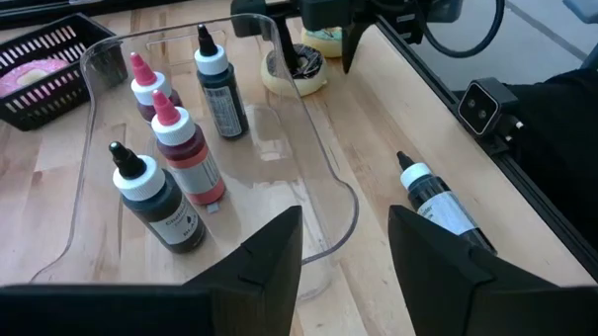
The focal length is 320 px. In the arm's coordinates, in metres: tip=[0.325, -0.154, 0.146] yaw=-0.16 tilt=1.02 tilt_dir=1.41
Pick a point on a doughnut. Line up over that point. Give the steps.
Doughnut: pixel (299, 74)
Spot straight below the gripper: (333, 323)
Gap right in the picture: about -0.034 m
Gap up in the picture: about 0.263 m
Picture right, in the arm's axes = (cos(yaw), sin(yaw)) = (cos(-0.16), sin(-0.16)) = (0.987, -0.159)
Picture up, in the arm's axes = (-sin(yaw), cos(yaw)) = (0.159, 0.987)
Move = gap right * picture right + gap up * picture up = -0.034 * (0.987, -0.159) + 0.263 * (0.159, 0.987) = (0.008, 0.265) m
New position = tip + move = (0.325, -0.154) + (0.008, 0.265) = (0.333, 0.111) m
Distance to move = sqrt(0.008^2 + 0.265^2) = 0.265 m
Lined up to begin with (within 0.02 m)? 0.265 >= 0.02, so no
